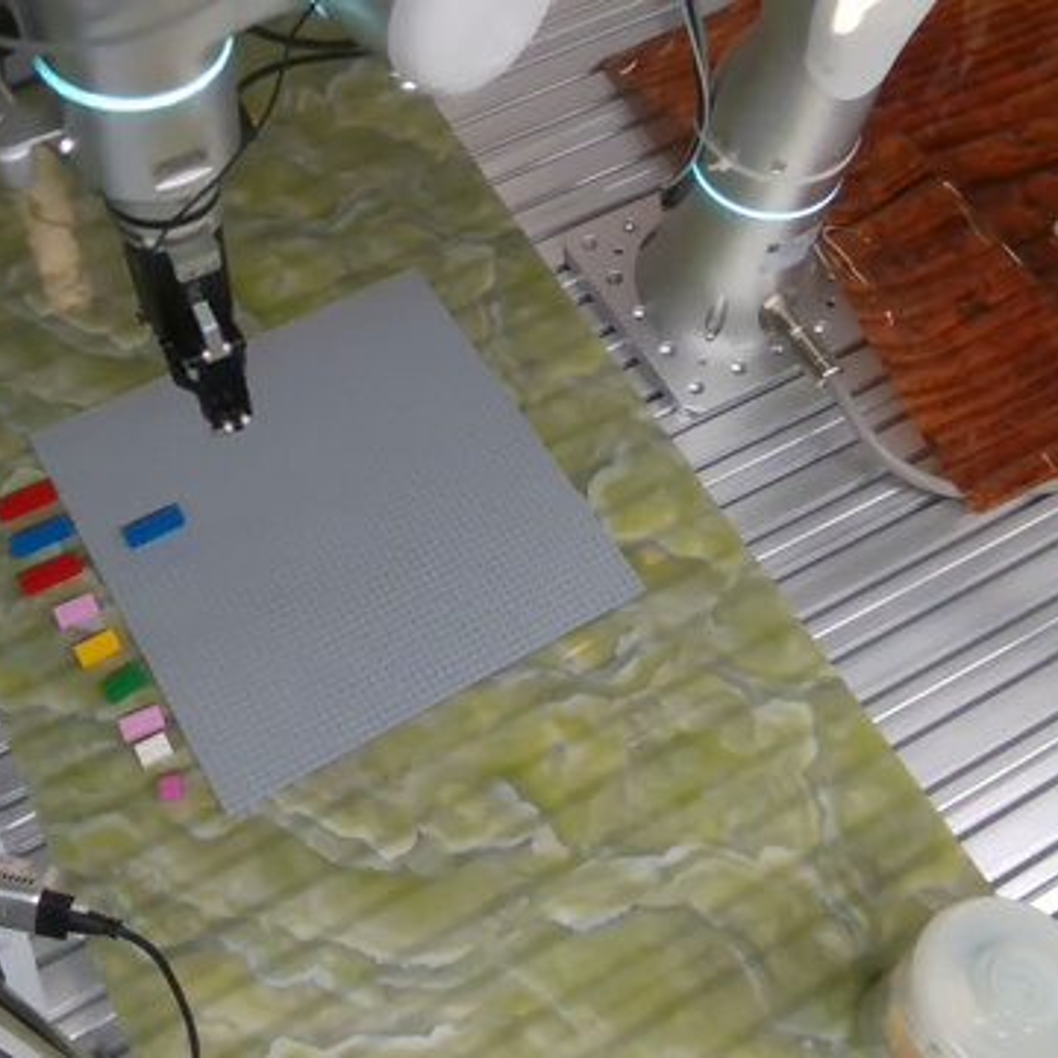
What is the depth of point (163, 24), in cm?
64.4
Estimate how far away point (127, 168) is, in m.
0.719
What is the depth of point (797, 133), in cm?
100.2
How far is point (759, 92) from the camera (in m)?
0.989
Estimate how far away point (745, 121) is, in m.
1.016
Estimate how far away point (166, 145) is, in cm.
70.7
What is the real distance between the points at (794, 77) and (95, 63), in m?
0.527
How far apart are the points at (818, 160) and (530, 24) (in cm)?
44.6
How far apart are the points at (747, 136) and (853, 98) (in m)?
0.081
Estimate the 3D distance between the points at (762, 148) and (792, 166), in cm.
2.8
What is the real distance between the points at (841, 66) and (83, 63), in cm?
54.0
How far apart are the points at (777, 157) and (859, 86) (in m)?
0.079
